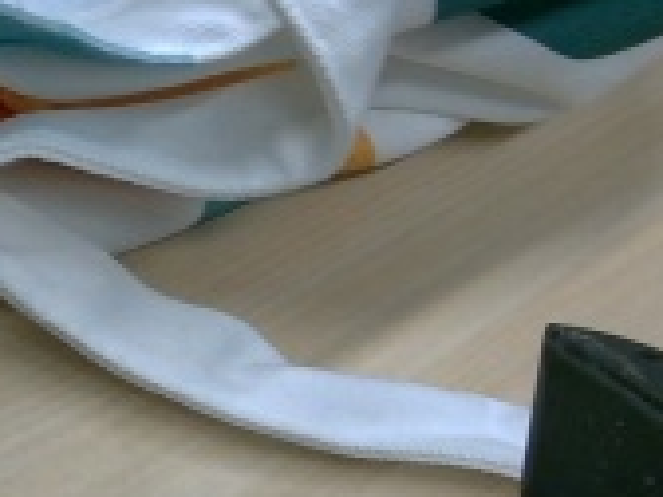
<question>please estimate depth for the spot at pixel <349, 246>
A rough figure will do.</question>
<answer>21 cm</answer>
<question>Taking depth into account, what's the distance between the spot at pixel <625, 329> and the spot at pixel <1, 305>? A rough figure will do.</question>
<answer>14 cm</answer>
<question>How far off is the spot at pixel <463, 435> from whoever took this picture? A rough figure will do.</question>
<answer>17 cm</answer>
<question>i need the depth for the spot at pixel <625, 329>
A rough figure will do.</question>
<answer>22 cm</answer>
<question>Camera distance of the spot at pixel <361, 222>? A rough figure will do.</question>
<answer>21 cm</answer>
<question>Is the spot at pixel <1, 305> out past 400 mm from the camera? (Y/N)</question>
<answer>N</answer>
